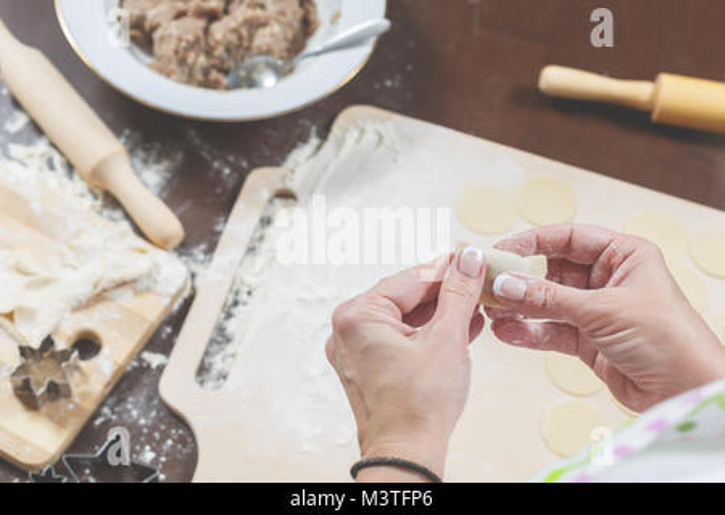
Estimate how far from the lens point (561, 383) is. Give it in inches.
~36.9 inches
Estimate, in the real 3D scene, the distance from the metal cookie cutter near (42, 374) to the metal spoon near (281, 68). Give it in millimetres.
~337 millimetres
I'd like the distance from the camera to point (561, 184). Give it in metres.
~1.016 metres
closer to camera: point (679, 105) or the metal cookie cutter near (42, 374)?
the metal cookie cutter near (42, 374)
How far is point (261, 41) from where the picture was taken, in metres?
~1.004 metres
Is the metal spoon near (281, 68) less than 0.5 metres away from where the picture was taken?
no
